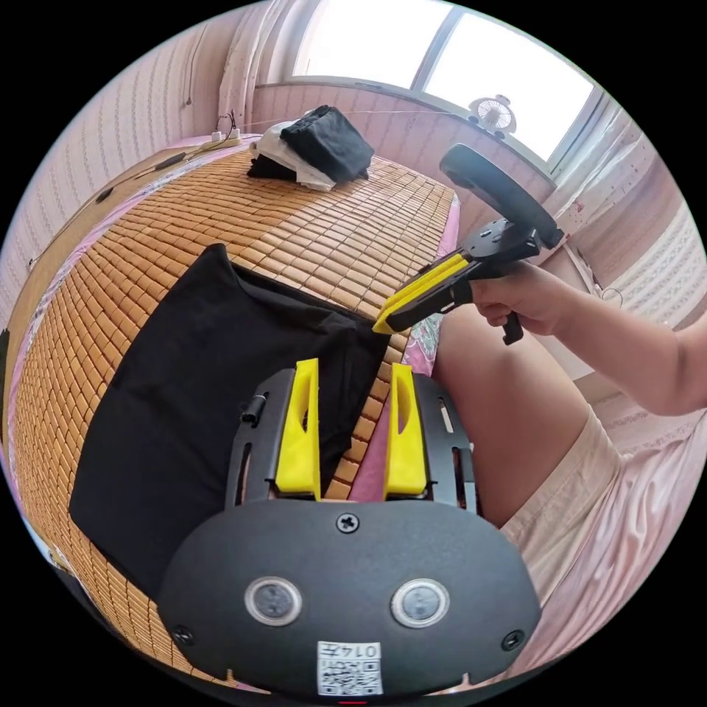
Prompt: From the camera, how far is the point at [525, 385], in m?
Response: 0.220 m or so.

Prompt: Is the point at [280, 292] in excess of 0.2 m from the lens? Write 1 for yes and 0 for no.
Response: 1

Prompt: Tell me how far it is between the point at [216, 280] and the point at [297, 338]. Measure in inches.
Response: My estimate is 6.1 in.

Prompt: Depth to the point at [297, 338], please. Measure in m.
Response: About 0.247 m.

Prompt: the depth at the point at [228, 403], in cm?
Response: Roughly 20.2 cm.

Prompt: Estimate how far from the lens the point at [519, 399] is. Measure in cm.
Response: Roughly 22.1 cm from the viewpoint.

